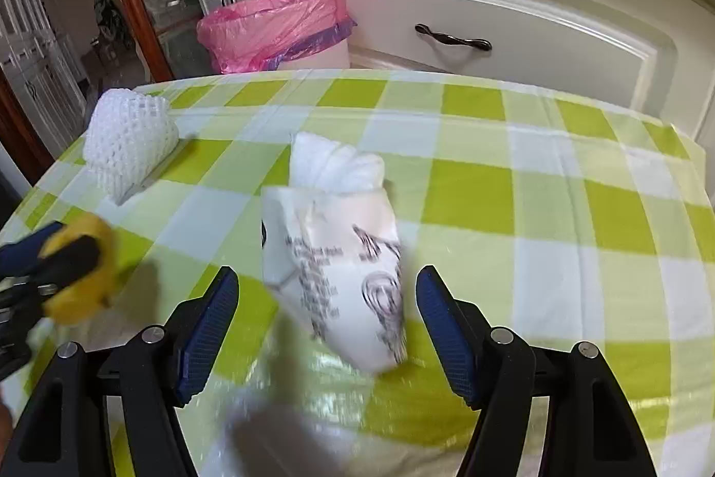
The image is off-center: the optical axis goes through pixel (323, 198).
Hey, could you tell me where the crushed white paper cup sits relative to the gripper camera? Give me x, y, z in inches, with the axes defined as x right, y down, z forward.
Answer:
(0.3, 1.1, 4.2)
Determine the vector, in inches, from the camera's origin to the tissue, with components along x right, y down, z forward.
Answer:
(0.2, -0.6, 6.4)
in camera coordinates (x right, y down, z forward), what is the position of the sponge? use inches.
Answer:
(-5.0, 2.2, 4.9)
